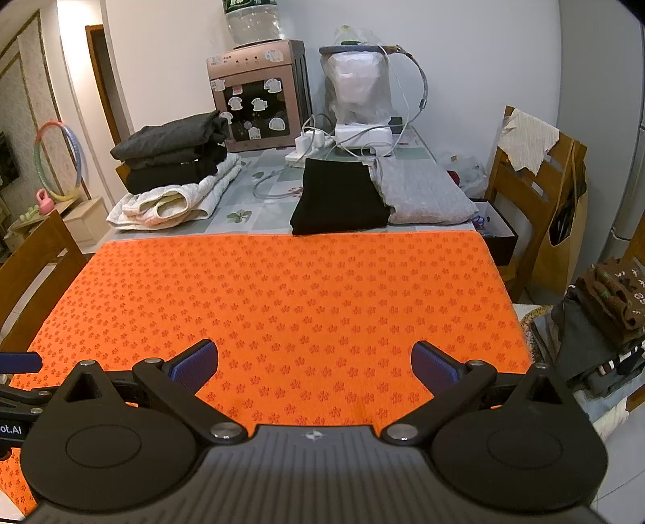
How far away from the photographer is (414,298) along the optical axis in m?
0.370

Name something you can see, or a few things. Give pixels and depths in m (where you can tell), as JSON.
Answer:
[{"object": "pink water dispenser", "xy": [257, 94]}, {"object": "folded black garment", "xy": [336, 198], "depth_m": 0.521}, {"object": "orange flower-print mat", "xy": [290, 283], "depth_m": 0.417}, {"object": "plastic-wrapped appliance", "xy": [357, 83], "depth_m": 0.621}]

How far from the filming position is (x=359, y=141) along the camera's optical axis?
704mm

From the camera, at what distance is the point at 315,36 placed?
0.796 m

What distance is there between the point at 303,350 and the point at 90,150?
113.11 inches

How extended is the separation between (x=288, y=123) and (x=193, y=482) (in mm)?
934

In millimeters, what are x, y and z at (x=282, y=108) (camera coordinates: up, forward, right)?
(490, 802, -105)

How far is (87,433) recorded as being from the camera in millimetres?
43

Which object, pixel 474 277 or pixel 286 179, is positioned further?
pixel 286 179

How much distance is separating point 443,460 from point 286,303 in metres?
0.350

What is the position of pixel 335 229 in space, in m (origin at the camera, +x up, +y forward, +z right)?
(0.070, 0.493, 0.029)

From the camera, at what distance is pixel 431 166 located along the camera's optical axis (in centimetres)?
54.4

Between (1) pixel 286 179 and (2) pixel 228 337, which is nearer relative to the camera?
(2) pixel 228 337

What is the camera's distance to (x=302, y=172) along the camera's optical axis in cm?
70.9

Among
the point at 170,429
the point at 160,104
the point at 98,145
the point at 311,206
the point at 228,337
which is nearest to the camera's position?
the point at 170,429

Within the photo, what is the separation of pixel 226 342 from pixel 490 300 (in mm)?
342

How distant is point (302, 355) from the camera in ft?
1.073

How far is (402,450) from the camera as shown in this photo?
0.165 ft
